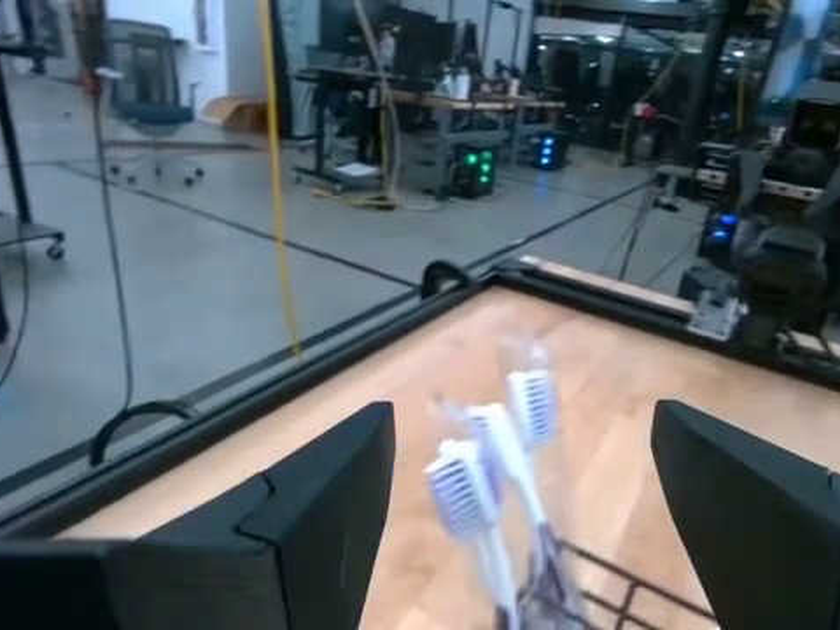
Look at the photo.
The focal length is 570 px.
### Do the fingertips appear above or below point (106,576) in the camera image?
In the camera image, the fingertips are above point (106,576).

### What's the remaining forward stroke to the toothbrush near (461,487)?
Still 5.1 cm.

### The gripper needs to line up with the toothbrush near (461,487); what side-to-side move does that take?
Best guess: 1.3 cm left.

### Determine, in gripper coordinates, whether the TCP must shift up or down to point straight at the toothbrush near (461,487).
Move down.

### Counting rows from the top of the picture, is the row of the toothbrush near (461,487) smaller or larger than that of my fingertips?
The row number is larger for the toothbrush near (461,487).

